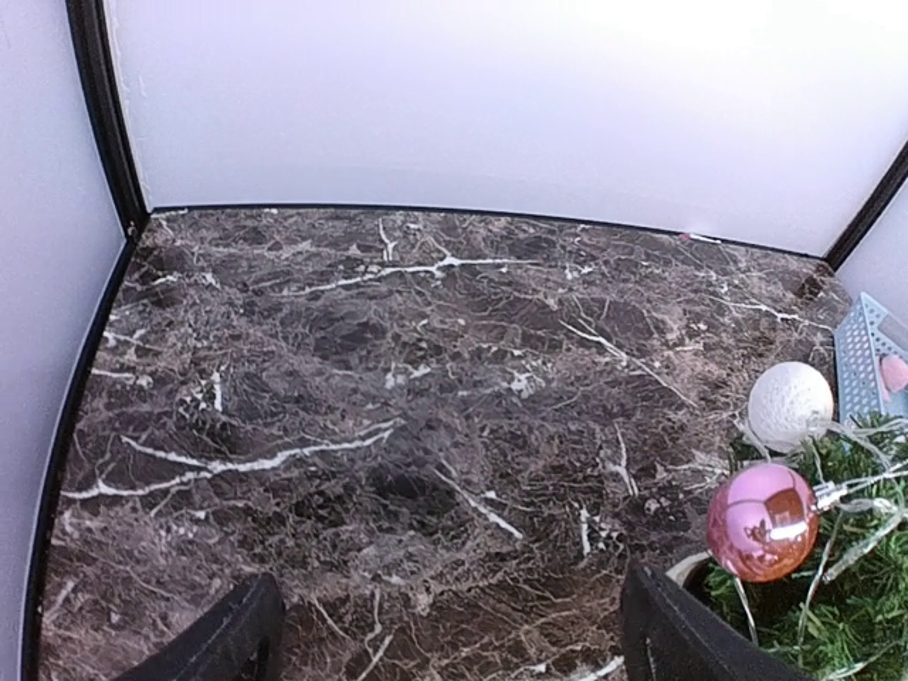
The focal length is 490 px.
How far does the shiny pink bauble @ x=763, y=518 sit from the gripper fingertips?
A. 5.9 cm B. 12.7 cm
B
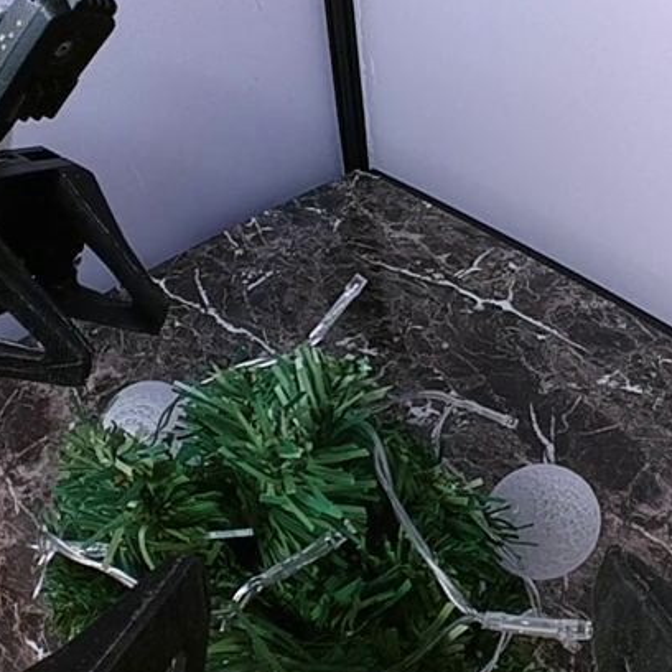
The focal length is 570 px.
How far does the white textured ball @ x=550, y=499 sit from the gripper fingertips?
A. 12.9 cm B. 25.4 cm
A
